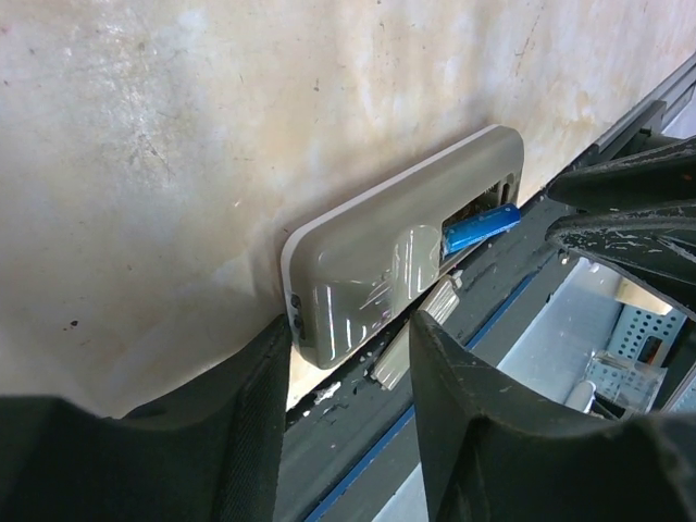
> Need to know the nearer one: the surface at column 328, row 365 or the surface at column 76, row 361.
the surface at column 76, row 361
> What distance is the surface at column 320, row 253 from the camera at in inches?
5.0 inches
> I'd like the distance from the camera to the surface at column 443, row 417. In inches, please.
3.6 inches
> is the surface at column 239, row 128 behind the surface at column 535, row 327 depth-wise
no
> I want to know how far the surface at column 81, row 322 is from the camera. In inches, please.
4.0 inches
